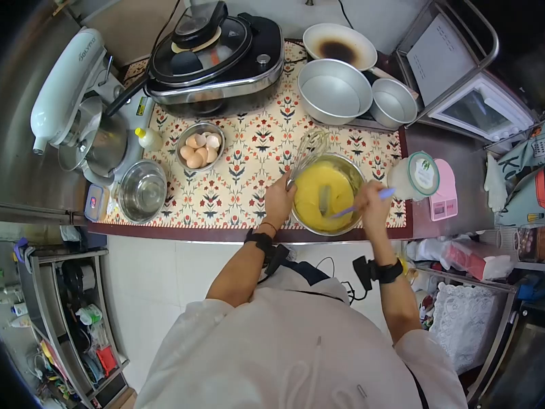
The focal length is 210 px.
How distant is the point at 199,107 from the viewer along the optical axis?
0.576 meters

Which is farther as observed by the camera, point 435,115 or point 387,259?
point 435,115

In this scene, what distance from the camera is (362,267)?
368 mm

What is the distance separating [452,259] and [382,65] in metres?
1.083

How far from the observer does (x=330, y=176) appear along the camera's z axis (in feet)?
1.879

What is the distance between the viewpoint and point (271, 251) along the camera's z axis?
16.96 inches

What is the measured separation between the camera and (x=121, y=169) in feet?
1.854

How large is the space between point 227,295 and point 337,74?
658mm

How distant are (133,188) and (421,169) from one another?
847 millimetres

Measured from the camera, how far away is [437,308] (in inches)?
33.47

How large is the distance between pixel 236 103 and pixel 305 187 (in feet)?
1.087

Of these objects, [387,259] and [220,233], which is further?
[220,233]

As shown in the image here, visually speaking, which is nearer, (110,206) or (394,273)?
(394,273)

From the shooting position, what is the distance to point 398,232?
1.880 ft

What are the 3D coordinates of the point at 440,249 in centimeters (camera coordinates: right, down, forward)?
(100.9, 27.5, 94.5)

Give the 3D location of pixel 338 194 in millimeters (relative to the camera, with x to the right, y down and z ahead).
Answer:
(184, -29, 570)

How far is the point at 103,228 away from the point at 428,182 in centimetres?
105.4

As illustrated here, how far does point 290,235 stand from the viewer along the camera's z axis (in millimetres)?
588

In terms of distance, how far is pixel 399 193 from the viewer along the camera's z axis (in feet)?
1.900

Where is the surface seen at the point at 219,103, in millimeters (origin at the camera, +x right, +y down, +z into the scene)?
(-167, -309, 575)

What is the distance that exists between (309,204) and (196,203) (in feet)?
1.052
